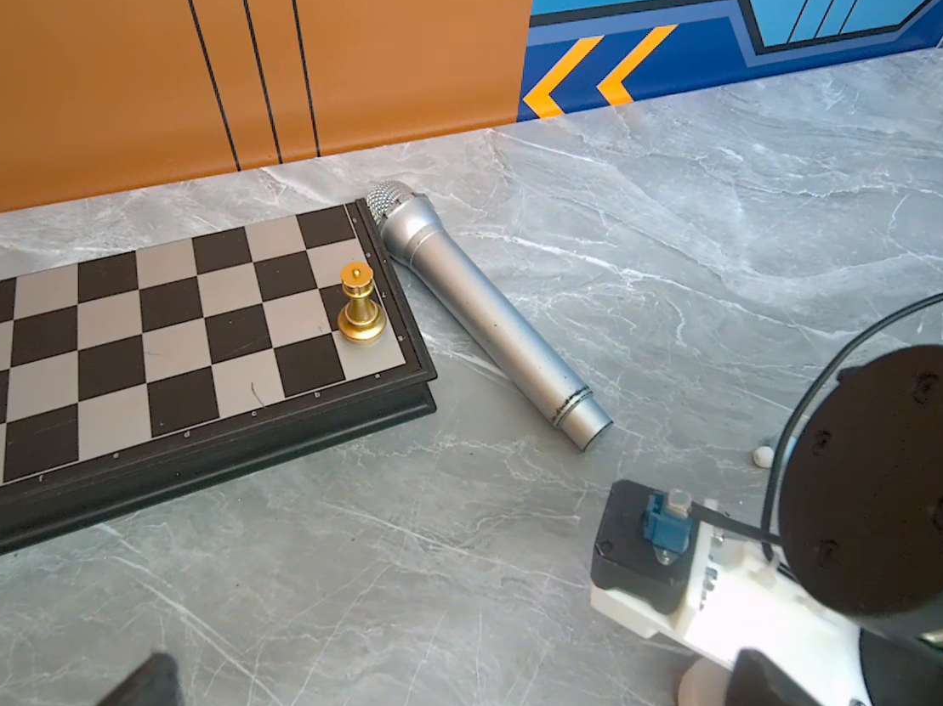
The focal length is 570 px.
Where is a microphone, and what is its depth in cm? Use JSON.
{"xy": [489, 310], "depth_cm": 37.5}
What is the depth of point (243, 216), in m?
0.462
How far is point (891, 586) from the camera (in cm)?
11.1
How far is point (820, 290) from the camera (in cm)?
44.1
